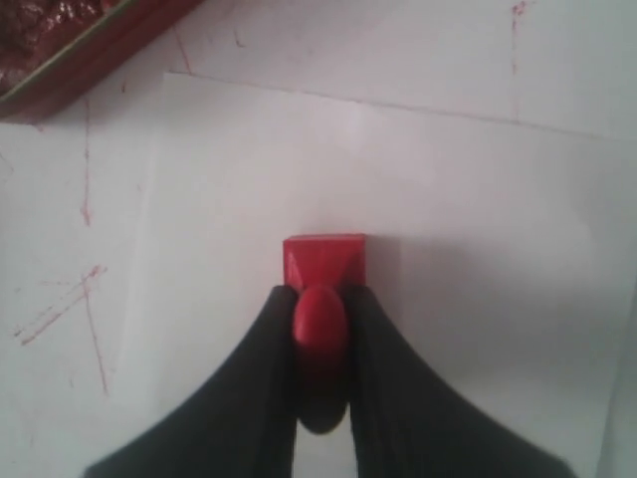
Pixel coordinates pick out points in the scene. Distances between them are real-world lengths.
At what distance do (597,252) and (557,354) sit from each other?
2.9 cm

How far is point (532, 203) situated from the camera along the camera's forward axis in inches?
5.17

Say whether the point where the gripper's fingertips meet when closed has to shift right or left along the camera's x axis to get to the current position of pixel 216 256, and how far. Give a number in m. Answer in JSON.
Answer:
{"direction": "left", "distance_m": 0.031}

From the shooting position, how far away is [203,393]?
0.077 meters

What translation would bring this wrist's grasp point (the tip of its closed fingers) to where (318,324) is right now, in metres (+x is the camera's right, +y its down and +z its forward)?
(-0.001, -0.012, -0.021)

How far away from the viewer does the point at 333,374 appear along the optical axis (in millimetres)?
100

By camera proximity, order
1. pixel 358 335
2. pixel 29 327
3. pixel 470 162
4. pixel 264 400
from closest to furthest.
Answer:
pixel 264 400 < pixel 358 335 < pixel 470 162 < pixel 29 327

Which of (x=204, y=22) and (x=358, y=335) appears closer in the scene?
(x=358, y=335)

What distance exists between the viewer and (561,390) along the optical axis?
0.432 ft

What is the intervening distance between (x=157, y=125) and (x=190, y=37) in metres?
0.027

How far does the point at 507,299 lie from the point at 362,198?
47 mm

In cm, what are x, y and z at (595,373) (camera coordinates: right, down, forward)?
(7.3, 4.1, 13.0)

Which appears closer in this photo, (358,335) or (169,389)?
(358,335)

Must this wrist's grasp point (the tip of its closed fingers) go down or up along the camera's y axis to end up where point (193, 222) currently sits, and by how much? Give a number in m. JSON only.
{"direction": "up", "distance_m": 0.033}

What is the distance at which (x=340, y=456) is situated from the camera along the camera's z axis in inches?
5.54

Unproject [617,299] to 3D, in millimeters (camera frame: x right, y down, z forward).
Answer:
(78, 21, 129)

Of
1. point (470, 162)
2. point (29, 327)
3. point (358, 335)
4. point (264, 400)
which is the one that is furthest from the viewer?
point (29, 327)

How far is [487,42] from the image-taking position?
0.132m

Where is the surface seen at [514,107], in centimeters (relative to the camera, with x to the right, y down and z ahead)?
(5.2, -3.0, 13.2)

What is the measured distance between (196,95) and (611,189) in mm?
116

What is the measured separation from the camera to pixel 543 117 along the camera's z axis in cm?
13.1

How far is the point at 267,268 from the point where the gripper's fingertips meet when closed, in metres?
0.034

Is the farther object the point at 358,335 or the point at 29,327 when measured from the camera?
the point at 29,327

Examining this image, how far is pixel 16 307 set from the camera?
0.155 metres

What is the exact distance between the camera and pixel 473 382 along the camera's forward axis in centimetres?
13.5

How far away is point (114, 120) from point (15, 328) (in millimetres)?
72

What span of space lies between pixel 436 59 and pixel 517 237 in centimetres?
5.3
